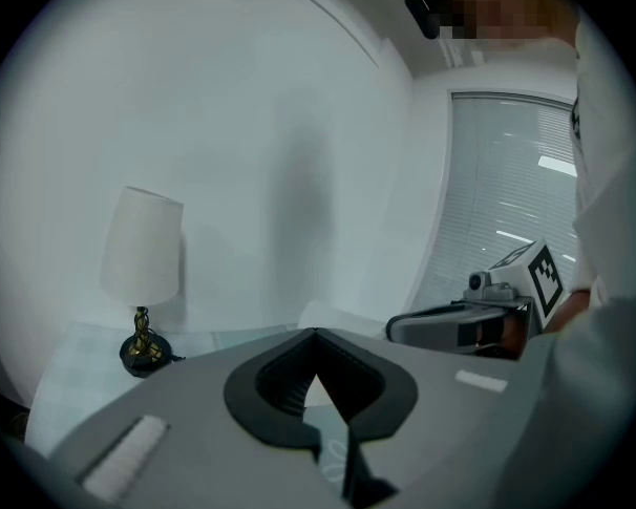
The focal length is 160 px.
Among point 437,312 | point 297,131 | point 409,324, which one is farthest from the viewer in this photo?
point 297,131

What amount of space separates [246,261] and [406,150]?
104.0 centimetres

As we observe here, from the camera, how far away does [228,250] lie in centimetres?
40.7

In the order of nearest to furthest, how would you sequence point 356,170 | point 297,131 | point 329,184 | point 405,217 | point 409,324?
point 409,324 < point 297,131 < point 329,184 < point 356,170 < point 405,217

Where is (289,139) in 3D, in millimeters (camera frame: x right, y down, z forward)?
(-88, -352, 416)

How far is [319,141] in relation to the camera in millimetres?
479

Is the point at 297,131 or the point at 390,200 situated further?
the point at 390,200

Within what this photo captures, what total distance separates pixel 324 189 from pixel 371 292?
2.014 feet

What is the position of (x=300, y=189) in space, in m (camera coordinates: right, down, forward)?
(-0.057, -0.214, 0.496)

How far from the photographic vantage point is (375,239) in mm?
884

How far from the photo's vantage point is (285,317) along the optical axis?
2.016 ft

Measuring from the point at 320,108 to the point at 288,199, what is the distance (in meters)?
0.355

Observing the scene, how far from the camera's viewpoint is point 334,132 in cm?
50.3

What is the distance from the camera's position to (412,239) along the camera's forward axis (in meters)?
0.743

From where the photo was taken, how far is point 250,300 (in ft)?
1.613

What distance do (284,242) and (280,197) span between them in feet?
0.480

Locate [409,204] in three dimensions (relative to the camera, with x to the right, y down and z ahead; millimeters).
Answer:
(497, -275, 767)

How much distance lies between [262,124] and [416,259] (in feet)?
2.763

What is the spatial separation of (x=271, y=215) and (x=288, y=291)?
0.286 metres

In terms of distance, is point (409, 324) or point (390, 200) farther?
point (390, 200)

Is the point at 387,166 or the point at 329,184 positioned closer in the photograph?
the point at 329,184

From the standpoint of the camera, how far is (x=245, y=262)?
1.472 ft

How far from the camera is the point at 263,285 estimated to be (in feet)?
1.676
